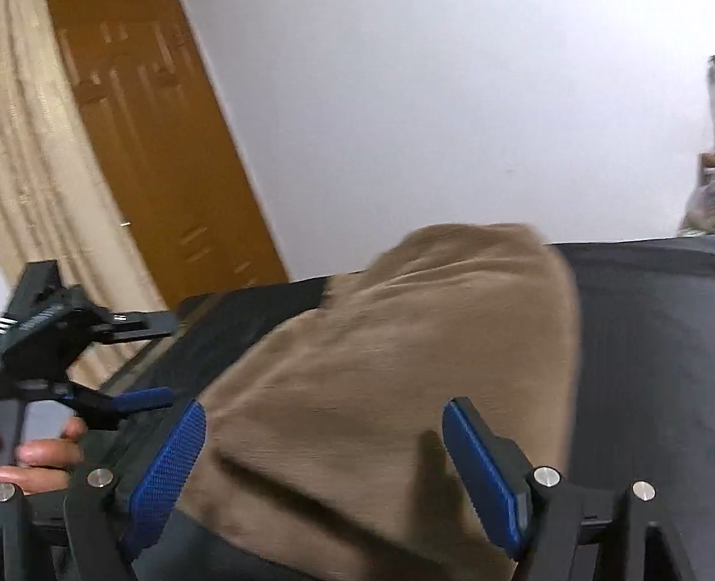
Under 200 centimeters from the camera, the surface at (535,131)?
Yep.
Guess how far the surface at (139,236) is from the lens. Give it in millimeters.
1119 millimeters.
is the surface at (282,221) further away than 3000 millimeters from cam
Nope.
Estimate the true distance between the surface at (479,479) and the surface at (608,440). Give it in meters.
0.18 meters.
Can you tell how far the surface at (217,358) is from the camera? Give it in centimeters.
44 centimeters.
